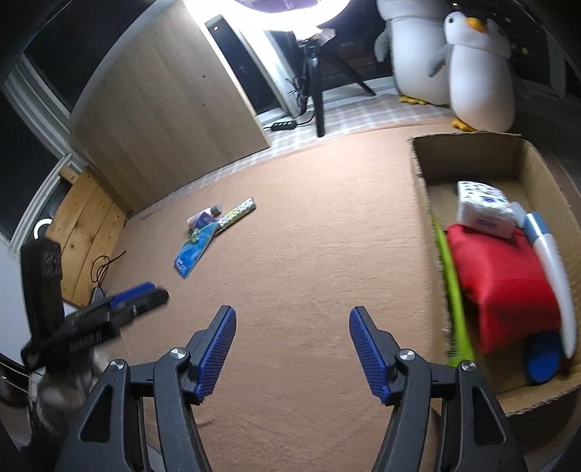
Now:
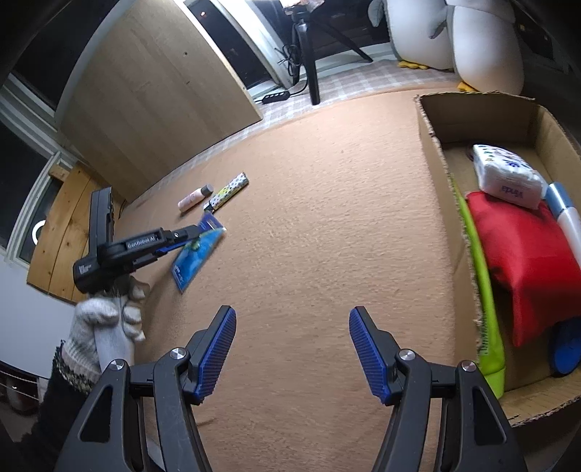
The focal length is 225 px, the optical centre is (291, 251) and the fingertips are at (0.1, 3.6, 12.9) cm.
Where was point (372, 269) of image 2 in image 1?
[362, 290]
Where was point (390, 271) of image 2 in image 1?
[378, 291]
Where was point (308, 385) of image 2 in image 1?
[302, 388]
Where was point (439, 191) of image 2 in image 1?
[424, 223]
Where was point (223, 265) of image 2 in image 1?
[230, 281]
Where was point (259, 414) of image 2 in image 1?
[256, 415]
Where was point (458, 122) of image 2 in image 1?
[447, 159]
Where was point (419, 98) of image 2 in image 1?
[413, 140]
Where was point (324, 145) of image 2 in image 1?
[326, 177]
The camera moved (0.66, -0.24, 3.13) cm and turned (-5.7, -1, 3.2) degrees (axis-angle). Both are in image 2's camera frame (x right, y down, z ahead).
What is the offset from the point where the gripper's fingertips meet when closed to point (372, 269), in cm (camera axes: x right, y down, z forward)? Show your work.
In image 1: (362, 290)
Lens distortion: small
Corrected for the turn = (362, 290) rotated by (5.7, 1, -3.2) degrees = (367, 263)
Shift in y = 263 - 269 = -6 px, too small to triangulate
Depth ≈ 18.3 cm
Right of the camera ≈ 6.9 cm
Down from the camera ≈ 1.6 cm
Offset = (right, down, depth) - fingertips = (6.9, 1.6, 18.3) - (0.1, 3.6, 12.9) = (6.8, -2.0, 5.4) cm
Between the fingers? no
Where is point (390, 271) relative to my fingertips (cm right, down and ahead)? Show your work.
In image 1: (378, 291)
Lens distortion: small
Corrected for the turn = (378, 291) rotated by (5.7, 1, -3.2) degrees = (383, 263)
Shift in y = 263 - 271 = -8 px, too small to triangulate
Depth ≈ 17.5 cm
Right of the camera ≈ 8.3 cm
Down from the camera ≈ 1.6 cm
Offset = (right, down, depth) - fingertips = (8.3, 1.6, 17.5) - (0.1, 3.6, 12.9) = (8.2, -2.0, 4.6) cm
Between the fingers? no
